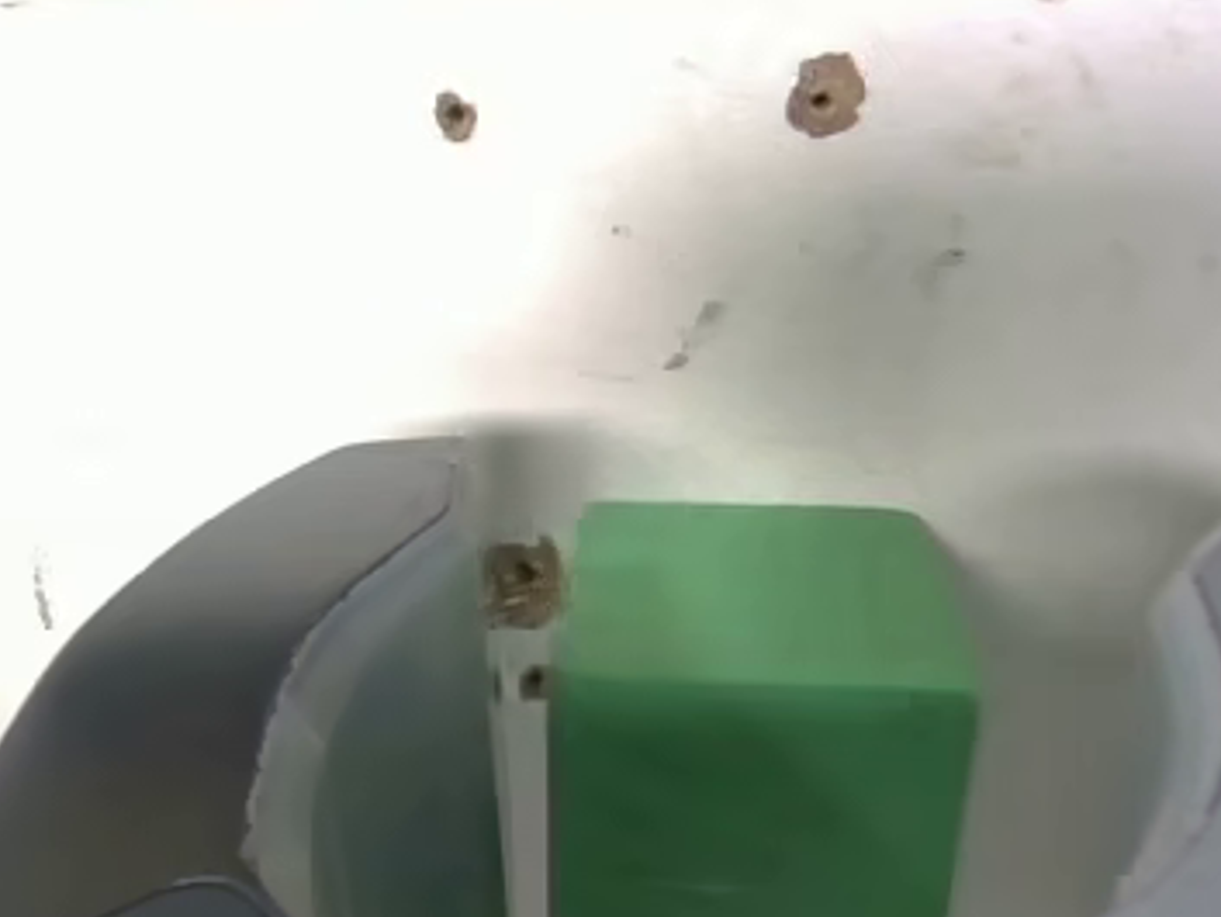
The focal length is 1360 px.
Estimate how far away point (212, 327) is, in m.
0.158
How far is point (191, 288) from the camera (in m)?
0.156
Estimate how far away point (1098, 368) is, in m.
0.147
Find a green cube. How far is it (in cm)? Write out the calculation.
Location: (752, 749)
Edges: (552, 738), (974, 752)
Apparent size = √((974 - 552)² + (752 - 738)²) = 422 px
Real size ≈ 3.9 cm
Depth = focal length × real size / apparent size = 1360 × 3.9 / 422 = 12.6 cm
